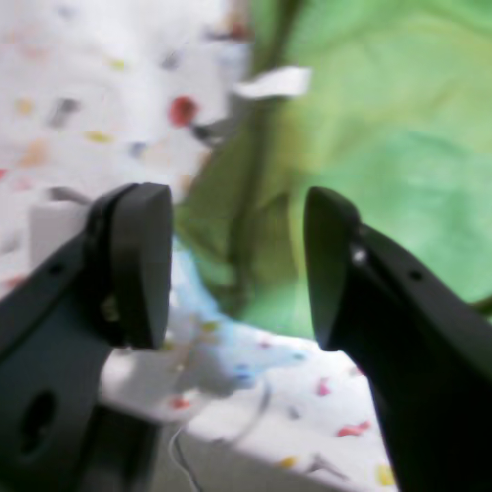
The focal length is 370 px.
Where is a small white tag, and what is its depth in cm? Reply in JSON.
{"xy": [283, 83], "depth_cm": 15.2}
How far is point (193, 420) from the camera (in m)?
0.190
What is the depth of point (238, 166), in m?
0.152
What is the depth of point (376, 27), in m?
0.150
